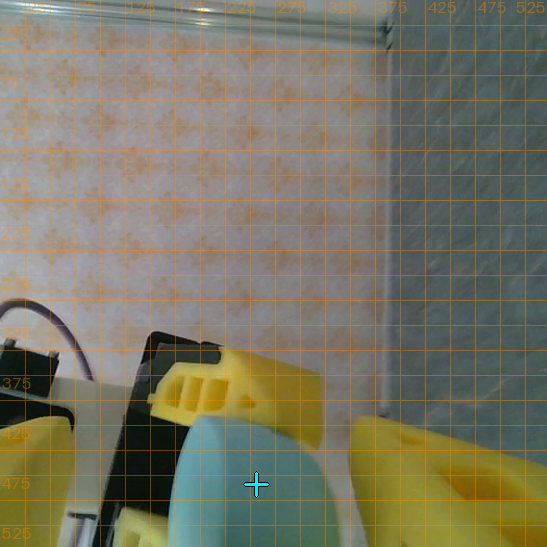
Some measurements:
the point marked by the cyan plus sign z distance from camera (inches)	3
